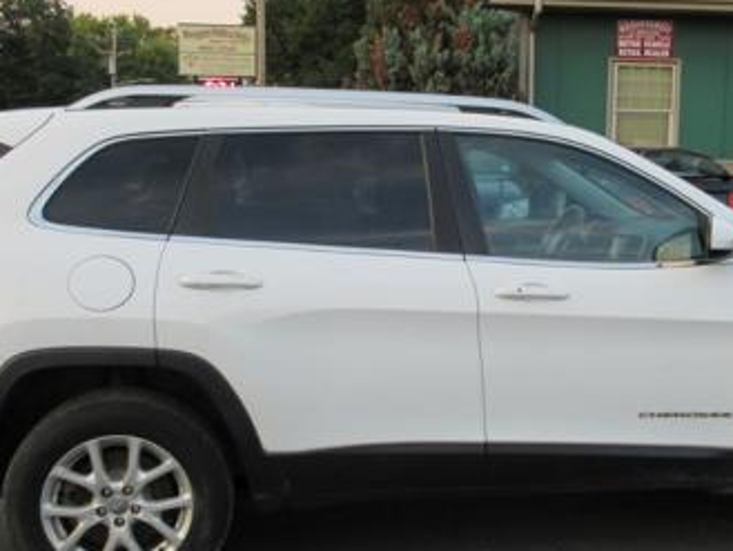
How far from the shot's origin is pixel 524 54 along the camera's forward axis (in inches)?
675

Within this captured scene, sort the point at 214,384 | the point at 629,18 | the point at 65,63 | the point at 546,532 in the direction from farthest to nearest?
the point at 65,63 → the point at 629,18 → the point at 546,532 → the point at 214,384

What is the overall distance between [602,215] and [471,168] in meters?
0.53

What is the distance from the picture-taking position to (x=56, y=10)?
81.0m

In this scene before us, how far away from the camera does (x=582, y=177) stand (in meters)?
4.03

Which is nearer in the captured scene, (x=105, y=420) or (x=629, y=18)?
(x=105, y=420)

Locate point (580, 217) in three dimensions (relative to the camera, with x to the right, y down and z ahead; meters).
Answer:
(0.80, -0.22, 3.99)

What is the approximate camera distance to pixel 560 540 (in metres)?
4.31

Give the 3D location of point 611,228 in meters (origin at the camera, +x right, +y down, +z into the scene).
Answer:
(0.92, -0.18, 3.99)

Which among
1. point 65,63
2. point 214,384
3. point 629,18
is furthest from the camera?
point 65,63

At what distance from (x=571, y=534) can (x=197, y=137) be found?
7.17ft

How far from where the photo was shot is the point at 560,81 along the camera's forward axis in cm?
1725

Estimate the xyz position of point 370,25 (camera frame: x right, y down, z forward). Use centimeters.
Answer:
(9, -428, 1859)

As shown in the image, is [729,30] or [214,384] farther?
[729,30]

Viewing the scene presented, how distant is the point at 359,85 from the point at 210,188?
14.4 m

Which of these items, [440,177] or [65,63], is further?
[65,63]

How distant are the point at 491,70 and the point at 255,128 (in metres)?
12.4

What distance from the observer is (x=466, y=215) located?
3.91m

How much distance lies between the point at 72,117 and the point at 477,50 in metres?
12.4

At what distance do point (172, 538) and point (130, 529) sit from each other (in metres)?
0.15

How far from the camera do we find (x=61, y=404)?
390cm

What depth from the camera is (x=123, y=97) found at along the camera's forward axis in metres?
4.22

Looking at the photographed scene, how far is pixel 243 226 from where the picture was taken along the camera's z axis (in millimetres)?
3849
